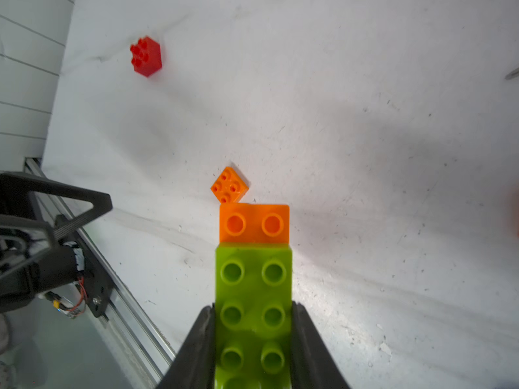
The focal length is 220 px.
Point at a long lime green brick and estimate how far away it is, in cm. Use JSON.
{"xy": [253, 267], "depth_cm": 8.4}
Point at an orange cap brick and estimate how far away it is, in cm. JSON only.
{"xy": [230, 188], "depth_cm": 22.4}
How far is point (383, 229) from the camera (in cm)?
17.1
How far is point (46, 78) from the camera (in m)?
0.466
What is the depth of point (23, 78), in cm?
44.2
